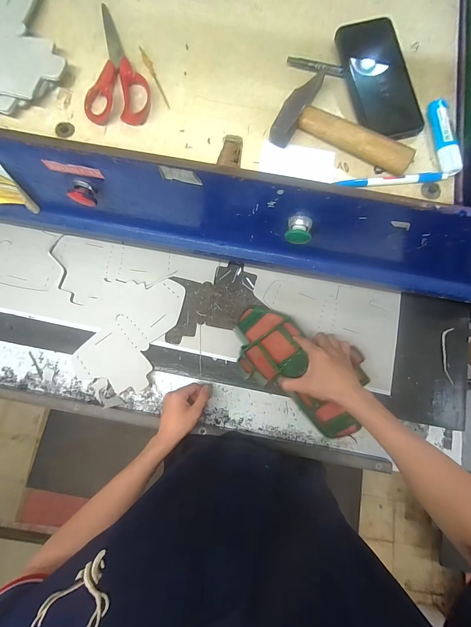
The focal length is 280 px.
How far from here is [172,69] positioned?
0.375m

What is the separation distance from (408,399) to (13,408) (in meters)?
1.881

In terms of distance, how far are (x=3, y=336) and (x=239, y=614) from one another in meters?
0.706

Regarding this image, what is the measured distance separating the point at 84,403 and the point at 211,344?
30.3cm

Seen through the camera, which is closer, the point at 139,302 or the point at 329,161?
the point at 329,161

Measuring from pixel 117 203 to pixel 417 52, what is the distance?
48.8 centimetres

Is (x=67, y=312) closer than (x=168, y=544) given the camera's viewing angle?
No

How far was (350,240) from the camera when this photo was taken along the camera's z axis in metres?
0.445

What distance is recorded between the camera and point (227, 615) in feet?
0.590

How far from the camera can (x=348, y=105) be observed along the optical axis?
0.366 m

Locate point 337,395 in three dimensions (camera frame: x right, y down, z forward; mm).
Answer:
(166, 134, 450)

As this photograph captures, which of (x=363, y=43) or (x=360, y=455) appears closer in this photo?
(x=363, y=43)

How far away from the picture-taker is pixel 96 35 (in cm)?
38.3

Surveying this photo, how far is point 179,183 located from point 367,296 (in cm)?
48.8

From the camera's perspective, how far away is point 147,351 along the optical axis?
61.6cm

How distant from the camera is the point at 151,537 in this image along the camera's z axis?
0.781ft

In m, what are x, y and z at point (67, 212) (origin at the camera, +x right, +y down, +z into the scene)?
(-0.310, -0.187, 0.510)

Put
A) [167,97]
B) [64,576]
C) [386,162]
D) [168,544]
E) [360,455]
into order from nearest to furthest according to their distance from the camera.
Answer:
1. [64,576]
2. [168,544]
3. [386,162]
4. [167,97]
5. [360,455]

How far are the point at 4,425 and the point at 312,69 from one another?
2019 millimetres

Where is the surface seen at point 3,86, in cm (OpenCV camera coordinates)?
(-28.8, -28.2, 34.4)

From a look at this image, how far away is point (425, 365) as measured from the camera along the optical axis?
0.620 m

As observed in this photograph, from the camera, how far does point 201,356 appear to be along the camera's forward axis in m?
0.614

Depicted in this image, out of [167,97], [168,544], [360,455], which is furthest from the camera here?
[360,455]
